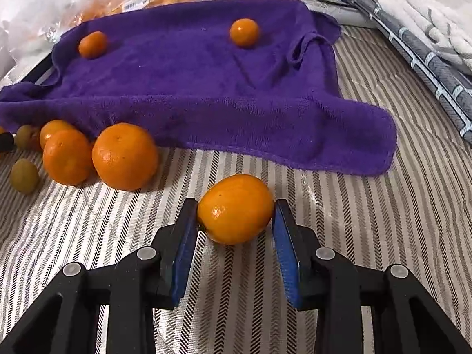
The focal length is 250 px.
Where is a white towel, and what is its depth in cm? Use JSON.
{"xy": [433, 10], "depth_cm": 16.8}
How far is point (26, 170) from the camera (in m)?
0.144
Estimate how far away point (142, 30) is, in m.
0.306
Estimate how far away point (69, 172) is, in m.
0.139
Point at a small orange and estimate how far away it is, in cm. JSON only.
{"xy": [236, 207], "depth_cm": 10.1}
